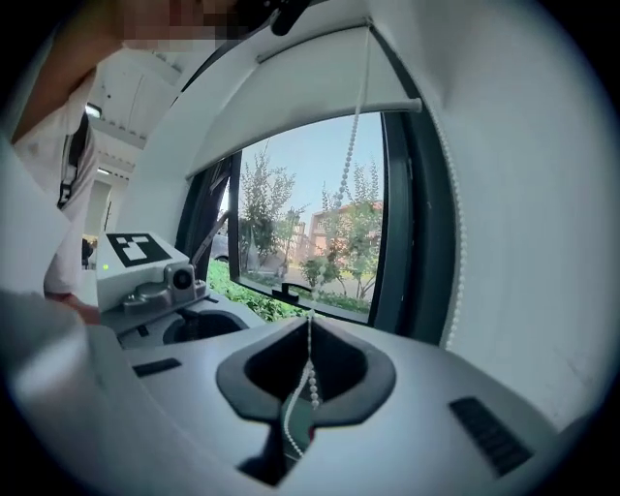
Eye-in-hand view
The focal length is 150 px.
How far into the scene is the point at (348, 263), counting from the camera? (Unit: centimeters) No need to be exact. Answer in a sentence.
From the lens, the point at (348, 263) is about 43 cm away.
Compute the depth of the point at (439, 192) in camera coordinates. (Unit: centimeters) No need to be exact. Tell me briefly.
The point at (439, 192) sits 14 cm from the camera.
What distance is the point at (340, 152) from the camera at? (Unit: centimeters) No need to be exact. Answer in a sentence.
Seen from the camera, the point at (340, 152) lies at a depth of 41 cm.
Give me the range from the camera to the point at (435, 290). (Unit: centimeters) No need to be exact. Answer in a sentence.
The distance between the lens and the point at (435, 290) is 13 cm.
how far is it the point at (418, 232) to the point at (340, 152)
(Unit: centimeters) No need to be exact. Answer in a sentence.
From the point at (418, 232) to the point at (340, 152) it is 36 cm.
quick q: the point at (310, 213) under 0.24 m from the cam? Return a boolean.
False
